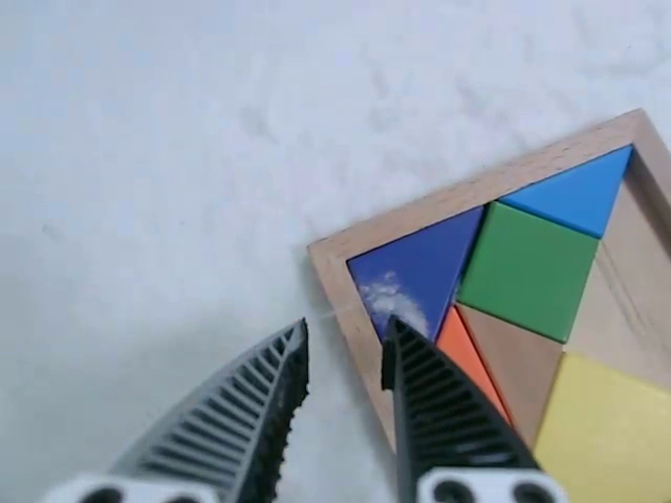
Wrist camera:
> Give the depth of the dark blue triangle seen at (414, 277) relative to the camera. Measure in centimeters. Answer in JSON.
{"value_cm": 14.9}
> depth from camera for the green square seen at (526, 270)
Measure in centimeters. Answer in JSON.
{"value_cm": 14.8}
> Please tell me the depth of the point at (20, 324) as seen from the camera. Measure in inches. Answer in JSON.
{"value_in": 6.2}
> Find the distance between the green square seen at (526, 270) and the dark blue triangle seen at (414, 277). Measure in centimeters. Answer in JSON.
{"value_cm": 3.5}
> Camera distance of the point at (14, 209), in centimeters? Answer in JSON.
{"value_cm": 16.6}
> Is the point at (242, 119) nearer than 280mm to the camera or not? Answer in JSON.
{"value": true}
